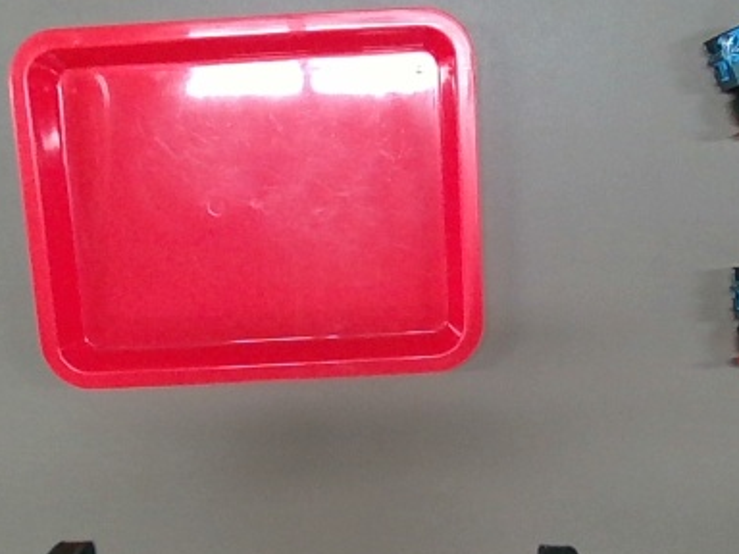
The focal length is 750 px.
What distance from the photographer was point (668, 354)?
0.610 m

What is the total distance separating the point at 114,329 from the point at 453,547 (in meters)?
0.338

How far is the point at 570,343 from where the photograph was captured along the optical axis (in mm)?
609

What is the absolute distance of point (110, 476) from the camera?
629 millimetres

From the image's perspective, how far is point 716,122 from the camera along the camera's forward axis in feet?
1.890

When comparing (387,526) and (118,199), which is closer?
(118,199)

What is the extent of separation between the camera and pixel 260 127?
575mm

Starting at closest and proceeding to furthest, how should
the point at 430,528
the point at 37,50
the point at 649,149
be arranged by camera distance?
the point at 37,50, the point at 649,149, the point at 430,528

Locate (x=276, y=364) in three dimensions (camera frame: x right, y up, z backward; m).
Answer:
(-0.072, -0.068, -0.579)

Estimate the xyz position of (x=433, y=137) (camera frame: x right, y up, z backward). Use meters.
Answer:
(0.050, 0.107, -0.575)

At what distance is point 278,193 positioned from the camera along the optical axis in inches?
22.99

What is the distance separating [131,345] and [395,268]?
222mm

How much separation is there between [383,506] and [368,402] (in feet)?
0.305

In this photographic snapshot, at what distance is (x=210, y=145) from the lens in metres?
0.577

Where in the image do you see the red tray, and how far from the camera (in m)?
(245, 195), 0.584 m

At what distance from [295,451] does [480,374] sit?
6.59 inches

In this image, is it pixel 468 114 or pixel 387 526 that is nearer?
pixel 468 114

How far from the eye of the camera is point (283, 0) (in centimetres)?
56.4
